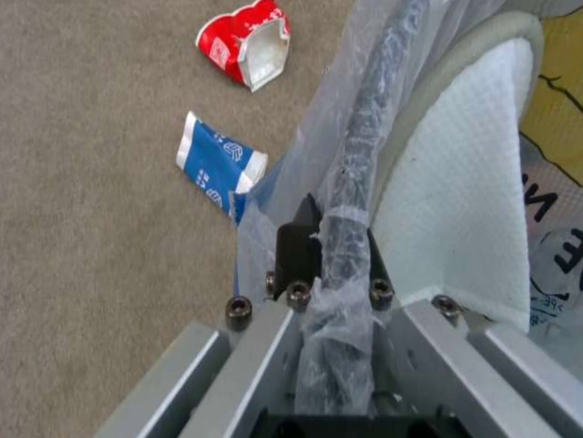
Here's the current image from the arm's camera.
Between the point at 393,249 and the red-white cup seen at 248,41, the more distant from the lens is the red-white cup seen at 248,41.
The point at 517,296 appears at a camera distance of 16.5 centimeters.
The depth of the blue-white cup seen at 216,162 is 40.8 centimeters.
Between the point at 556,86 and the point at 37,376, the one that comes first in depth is the point at 556,86.
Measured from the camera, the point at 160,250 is 38.5 centimeters away.
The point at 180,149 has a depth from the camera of 40.8 centimeters.
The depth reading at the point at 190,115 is 39.4 centimeters.
